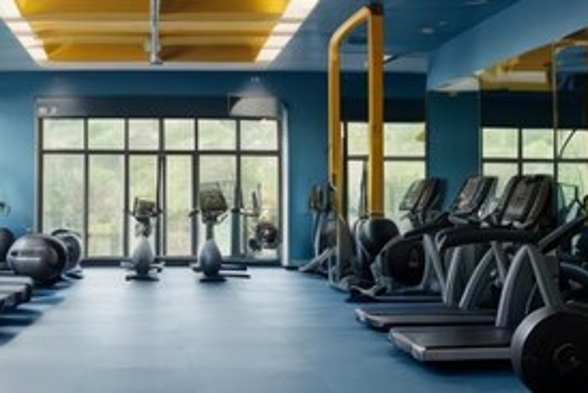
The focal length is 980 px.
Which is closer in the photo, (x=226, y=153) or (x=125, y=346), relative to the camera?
(x=125, y=346)

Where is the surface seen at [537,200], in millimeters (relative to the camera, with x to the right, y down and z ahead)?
(1507, 18, 6435)

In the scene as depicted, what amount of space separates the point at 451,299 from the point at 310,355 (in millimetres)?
2442

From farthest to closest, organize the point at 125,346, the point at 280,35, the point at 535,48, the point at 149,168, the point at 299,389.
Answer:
the point at 149,168 > the point at 280,35 > the point at 535,48 > the point at 125,346 > the point at 299,389

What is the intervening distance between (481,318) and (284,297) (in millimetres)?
3301

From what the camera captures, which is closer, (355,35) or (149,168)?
(355,35)

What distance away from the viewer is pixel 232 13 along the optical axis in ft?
35.0

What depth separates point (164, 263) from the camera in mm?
14808

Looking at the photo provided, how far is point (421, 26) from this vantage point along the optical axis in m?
11.7

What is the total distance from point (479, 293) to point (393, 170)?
305 inches

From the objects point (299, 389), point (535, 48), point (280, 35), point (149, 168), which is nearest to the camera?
point (299, 389)

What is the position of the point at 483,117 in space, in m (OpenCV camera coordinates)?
(2.33, -1.00, 12.58)

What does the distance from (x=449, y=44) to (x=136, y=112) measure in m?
4.95

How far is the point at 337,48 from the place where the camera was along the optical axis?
1174 centimetres

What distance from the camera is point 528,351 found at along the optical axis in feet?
16.7

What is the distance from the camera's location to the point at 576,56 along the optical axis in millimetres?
9933

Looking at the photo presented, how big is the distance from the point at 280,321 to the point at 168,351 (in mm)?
1966

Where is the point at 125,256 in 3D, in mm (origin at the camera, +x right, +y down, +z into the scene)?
(-2656, 954, 15305)

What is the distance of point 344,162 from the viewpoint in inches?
613

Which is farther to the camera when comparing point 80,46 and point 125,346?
point 80,46

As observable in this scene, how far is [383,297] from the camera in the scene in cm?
1047

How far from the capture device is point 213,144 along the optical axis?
15.4m

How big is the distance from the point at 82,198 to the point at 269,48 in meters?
4.15
